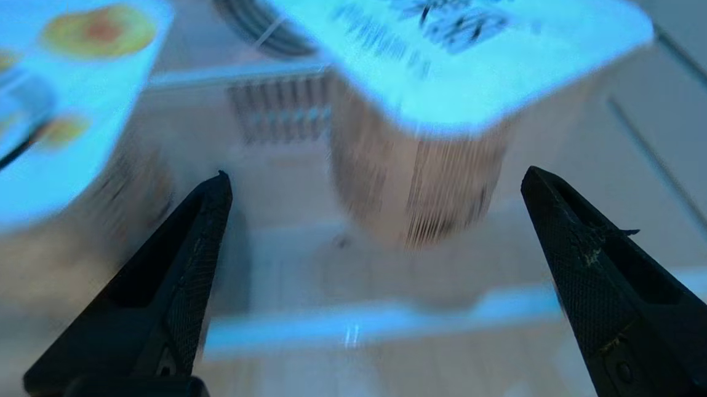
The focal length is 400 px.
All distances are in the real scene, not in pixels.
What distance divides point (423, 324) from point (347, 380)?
0.057 meters

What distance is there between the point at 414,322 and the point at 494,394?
59mm

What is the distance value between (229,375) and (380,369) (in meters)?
0.092

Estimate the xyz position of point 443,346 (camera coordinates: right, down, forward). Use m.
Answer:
(0.055, 0.090, 0.241)

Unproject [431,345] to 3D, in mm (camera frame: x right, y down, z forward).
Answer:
(47, 89, 242)

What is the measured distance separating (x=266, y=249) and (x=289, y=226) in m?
0.025

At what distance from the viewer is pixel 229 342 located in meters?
0.253

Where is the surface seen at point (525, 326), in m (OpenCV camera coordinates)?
(0.105, 0.078, 0.244)

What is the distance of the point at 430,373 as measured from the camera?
9.17 inches

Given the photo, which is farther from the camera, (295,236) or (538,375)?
(295,236)

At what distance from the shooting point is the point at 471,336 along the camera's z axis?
0.243 m

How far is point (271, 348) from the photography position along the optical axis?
0.249 meters

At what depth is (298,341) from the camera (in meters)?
0.250

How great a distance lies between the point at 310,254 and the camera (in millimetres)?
285

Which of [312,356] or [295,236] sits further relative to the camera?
[295,236]

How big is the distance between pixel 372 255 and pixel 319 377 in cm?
8.7

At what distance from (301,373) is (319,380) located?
1.2 centimetres

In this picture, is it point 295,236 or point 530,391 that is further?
point 295,236

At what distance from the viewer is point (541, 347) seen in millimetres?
236

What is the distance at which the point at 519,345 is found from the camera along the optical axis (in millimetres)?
238

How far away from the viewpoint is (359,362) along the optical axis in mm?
240
